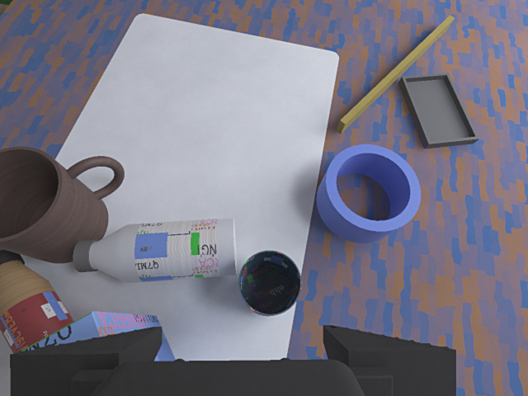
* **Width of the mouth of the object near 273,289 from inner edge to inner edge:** 49 mm
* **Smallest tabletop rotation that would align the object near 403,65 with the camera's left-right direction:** 47 deg
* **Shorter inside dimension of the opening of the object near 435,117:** 60 mm
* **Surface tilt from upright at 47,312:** 41 deg
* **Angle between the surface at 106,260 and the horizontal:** 38 deg
